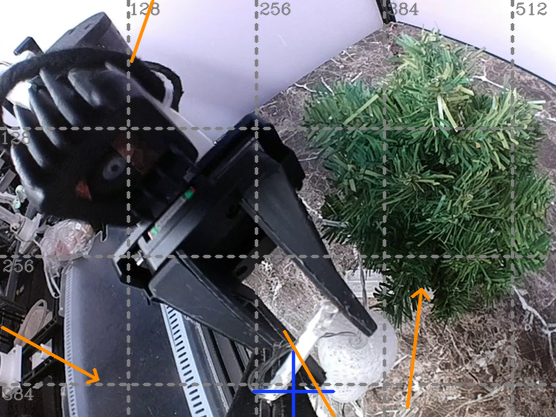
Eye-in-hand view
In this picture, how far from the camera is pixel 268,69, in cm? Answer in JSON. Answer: {"estimate_cm": 69.2}
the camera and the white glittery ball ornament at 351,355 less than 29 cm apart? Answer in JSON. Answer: {"estimate": true}
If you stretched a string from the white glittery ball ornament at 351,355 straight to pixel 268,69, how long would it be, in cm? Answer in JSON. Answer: {"estimate_cm": 70.1}
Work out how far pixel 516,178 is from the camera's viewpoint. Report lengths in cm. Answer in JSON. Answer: {"estimate_cm": 13.5}
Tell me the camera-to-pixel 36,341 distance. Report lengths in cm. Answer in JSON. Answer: {"estimate_cm": 62.1}
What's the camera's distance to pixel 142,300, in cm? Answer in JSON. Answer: {"estimate_cm": 53.5}
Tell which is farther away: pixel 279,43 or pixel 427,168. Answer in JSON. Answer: {"estimate": "pixel 279,43"}
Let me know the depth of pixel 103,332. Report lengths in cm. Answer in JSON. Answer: {"estimate_cm": 53.8}
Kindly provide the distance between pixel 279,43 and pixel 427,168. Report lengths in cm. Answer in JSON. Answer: {"estimate_cm": 66.1}
